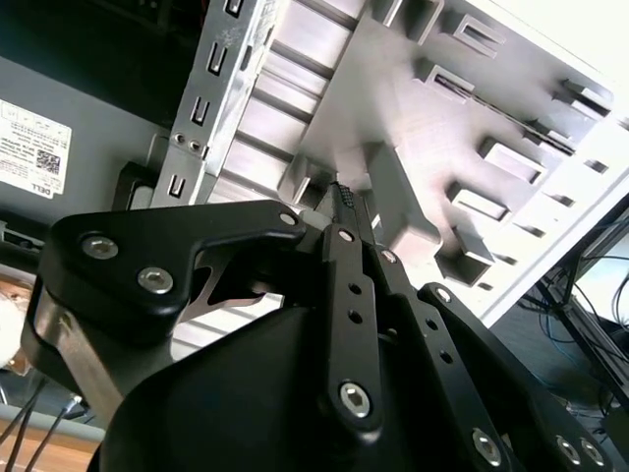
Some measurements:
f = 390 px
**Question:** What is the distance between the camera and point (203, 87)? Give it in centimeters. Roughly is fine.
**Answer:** It's roughly 15 centimeters from the lens.

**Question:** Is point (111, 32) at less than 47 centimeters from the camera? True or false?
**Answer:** true

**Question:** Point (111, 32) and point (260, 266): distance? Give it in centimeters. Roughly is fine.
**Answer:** I get 23 centimeters.

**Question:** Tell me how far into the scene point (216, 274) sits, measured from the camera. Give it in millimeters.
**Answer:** It's 101 millimeters away.

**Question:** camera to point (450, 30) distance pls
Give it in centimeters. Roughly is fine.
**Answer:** 27 centimeters from the camera.

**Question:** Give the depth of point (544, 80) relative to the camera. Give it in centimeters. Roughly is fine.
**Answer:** It's 31 centimeters away.

